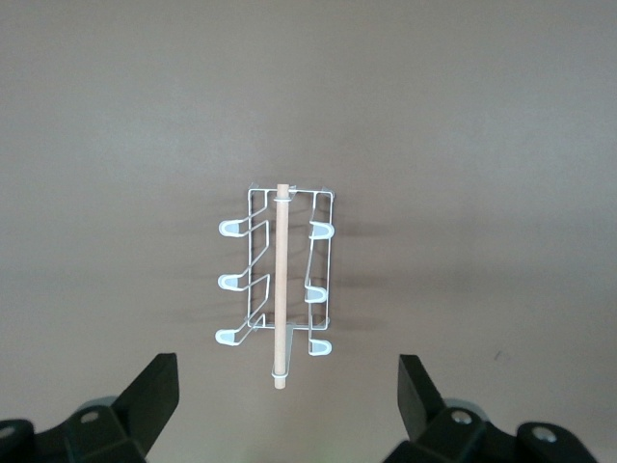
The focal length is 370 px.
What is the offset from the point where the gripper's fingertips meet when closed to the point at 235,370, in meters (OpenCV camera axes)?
(-0.122, 0.173, 0.485)

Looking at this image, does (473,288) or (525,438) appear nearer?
(525,438)

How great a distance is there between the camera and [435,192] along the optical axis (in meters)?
0.598

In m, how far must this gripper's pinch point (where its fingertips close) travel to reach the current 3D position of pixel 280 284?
0.275

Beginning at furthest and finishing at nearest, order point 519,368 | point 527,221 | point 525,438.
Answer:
point 519,368
point 527,221
point 525,438

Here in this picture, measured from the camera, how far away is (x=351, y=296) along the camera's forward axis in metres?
0.626

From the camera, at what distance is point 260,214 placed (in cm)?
60.4

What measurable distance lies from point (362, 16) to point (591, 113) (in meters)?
0.385

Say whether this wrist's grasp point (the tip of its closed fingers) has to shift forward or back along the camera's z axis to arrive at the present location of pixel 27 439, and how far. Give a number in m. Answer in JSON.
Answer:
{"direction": "back", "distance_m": 0.067}

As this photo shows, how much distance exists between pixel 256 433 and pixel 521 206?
59.8cm

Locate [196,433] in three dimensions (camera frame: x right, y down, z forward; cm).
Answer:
(-20.8, 35.7, 66.9)

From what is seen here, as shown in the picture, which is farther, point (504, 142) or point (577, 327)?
point (577, 327)

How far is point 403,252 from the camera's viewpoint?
61.3 centimetres

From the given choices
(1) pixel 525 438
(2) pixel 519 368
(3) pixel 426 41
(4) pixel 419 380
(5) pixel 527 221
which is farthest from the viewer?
(2) pixel 519 368

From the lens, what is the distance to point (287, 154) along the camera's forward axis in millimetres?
590

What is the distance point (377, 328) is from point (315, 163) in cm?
29.4

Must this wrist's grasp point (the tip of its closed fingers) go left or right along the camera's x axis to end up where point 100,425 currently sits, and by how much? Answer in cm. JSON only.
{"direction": "left", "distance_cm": 4.7}

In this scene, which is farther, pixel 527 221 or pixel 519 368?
pixel 519 368

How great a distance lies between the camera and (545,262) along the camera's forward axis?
2.016 feet

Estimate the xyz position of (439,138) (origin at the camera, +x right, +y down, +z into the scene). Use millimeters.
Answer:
(200, -152, 584)

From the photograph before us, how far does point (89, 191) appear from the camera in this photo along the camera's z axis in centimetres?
60.1

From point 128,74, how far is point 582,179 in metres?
0.735

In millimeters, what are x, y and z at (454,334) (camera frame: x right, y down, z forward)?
(244, 168, 635)

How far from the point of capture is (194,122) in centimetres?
58.4

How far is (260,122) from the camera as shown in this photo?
22.95 inches

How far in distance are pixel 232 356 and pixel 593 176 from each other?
663 mm

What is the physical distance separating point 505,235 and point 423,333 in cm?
21.0
